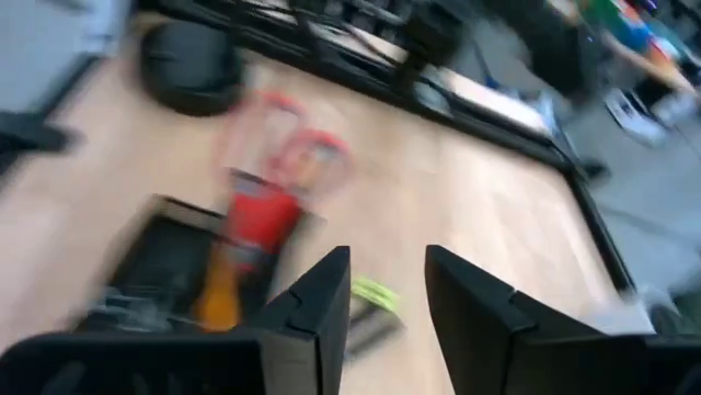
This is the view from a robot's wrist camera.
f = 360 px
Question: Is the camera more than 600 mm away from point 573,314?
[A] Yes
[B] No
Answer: B

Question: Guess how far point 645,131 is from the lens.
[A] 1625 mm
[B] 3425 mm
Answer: B

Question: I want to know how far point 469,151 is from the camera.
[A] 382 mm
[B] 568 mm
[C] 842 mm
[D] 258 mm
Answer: B

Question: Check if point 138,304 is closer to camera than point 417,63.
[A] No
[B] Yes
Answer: B

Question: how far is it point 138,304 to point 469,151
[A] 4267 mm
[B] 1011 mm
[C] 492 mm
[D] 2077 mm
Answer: C

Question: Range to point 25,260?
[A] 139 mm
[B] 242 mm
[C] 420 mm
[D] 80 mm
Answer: B

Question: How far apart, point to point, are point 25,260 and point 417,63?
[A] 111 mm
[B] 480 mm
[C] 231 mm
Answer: B

